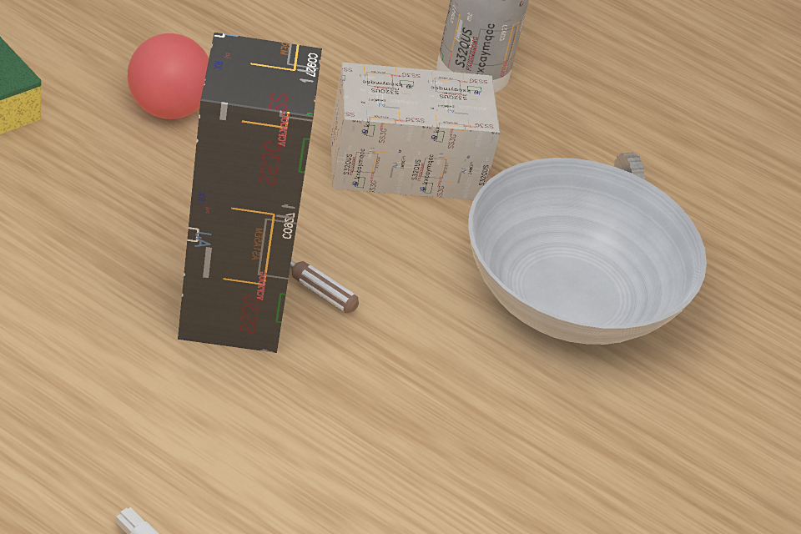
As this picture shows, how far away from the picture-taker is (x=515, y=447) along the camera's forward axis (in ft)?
3.987

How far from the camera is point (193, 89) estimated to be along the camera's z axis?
1.363m

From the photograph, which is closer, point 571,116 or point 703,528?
point 703,528

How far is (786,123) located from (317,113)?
0.407 meters

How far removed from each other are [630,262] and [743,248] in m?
0.109

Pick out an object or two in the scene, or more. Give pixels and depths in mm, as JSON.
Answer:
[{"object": "box", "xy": [413, 131], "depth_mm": 1334}, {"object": "bowl", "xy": [585, 249], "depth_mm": 1358}]

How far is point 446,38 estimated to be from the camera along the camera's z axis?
4.810 ft

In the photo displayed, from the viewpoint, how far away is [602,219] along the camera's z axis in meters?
1.359

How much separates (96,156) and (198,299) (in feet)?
0.678

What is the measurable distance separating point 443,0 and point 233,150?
0.505 m

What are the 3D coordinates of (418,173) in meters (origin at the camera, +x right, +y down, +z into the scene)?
(0.014, -0.072, 1.365)

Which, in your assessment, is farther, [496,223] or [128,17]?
[128,17]

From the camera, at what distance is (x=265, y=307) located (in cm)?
121.0

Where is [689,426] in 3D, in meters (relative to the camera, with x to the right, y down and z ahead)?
(0.204, 0.113, 1.254)

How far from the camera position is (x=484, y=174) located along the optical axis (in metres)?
1.369

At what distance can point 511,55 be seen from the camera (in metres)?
1.468

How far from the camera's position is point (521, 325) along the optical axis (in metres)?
1.299

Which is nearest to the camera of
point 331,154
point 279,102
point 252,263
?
point 279,102
